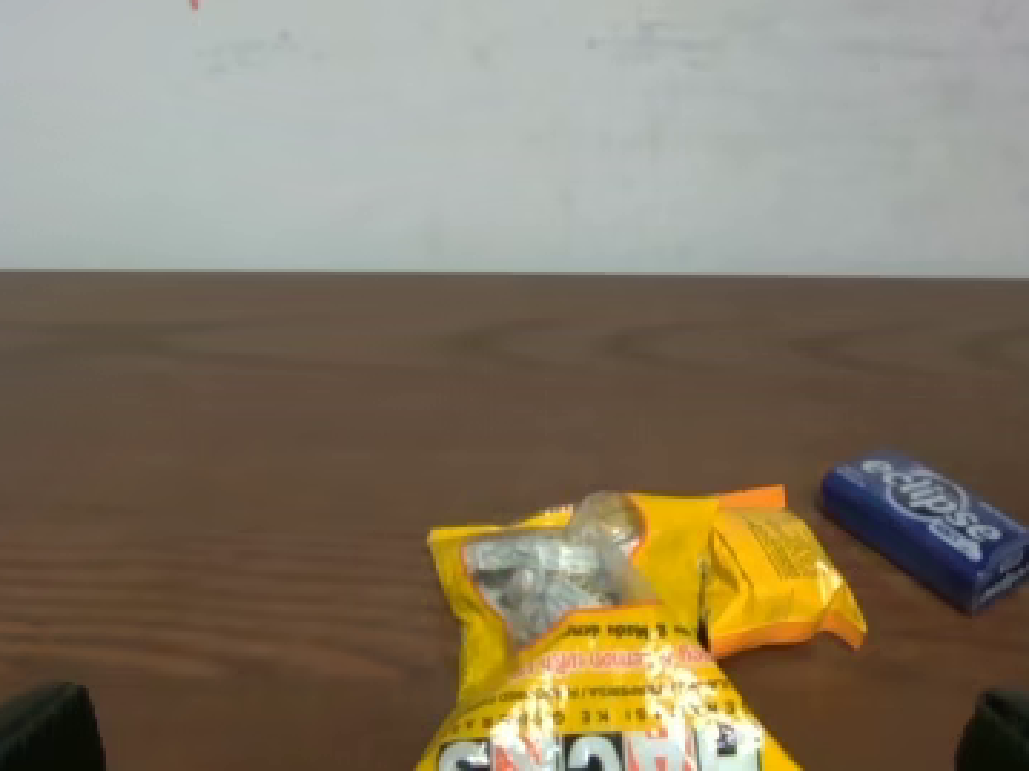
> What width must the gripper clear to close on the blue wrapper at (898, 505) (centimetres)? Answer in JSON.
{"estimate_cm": 3.9}
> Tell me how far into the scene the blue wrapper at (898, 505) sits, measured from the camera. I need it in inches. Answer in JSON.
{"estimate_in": 14.1}
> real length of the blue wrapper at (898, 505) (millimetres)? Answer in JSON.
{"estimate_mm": 77}
